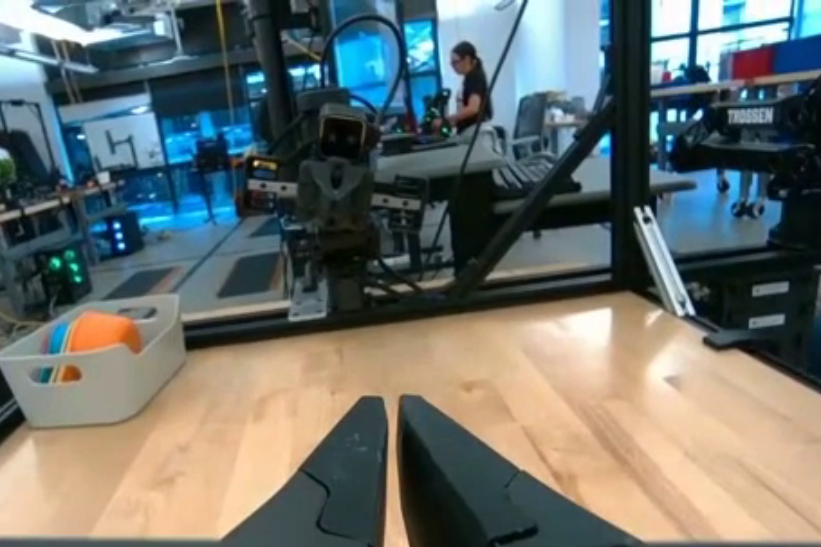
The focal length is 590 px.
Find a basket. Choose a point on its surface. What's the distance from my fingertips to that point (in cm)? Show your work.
Where the fingertips would meet: at (388, 433), depth: about 11.0 cm
Basket: at (91, 367), depth: about 57.4 cm
Forward = object depth - fingertip depth = 57.4 - 11.0 = 46.4 cm
Right of the fingertips: about -25.0 cm
Down from the fingertips: about 1.7 cm
Distance = sqrt(forward^2 + right^2 + down^2) = sqrt(46.4^2 + (-25.0)^2 + 1.7^2) = 52.7 cm
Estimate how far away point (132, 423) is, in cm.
57.9
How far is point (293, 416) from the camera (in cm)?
54.6
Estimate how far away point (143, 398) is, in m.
0.61
